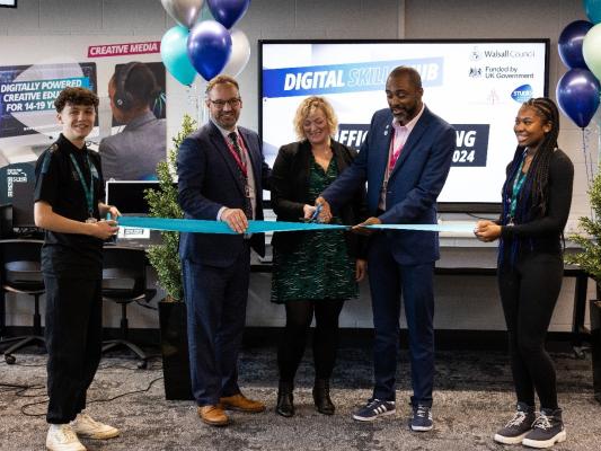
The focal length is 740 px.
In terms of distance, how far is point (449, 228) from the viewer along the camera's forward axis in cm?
354

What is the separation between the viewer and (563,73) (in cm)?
554

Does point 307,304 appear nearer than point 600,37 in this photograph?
Yes

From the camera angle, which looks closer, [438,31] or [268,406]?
[268,406]

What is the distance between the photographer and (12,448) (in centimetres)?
342

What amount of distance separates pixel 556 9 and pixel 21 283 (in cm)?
440

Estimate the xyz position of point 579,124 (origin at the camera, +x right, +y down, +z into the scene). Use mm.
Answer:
(1837, -666, 4862)

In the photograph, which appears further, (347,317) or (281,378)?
(347,317)

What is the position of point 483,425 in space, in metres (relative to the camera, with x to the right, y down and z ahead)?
(0.93, 1.02, 3.77)

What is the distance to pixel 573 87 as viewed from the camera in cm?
474

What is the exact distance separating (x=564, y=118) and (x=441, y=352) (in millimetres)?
1986

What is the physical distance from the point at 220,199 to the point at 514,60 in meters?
2.91

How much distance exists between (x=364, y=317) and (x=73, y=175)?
125 inches

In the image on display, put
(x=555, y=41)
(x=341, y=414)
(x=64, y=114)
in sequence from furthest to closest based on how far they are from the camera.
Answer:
(x=555, y=41) > (x=341, y=414) > (x=64, y=114)

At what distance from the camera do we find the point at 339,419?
3818 millimetres

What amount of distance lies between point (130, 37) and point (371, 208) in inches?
116

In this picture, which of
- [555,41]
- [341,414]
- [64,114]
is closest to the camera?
[64,114]

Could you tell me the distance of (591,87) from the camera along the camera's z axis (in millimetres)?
4721

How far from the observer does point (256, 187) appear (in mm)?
3852

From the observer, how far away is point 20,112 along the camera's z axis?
5.82m

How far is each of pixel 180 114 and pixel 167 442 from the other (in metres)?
3.00

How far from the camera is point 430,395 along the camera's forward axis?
3716mm

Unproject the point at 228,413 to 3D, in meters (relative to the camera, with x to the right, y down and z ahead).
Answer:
(-0.38, 1.00, 3.91)
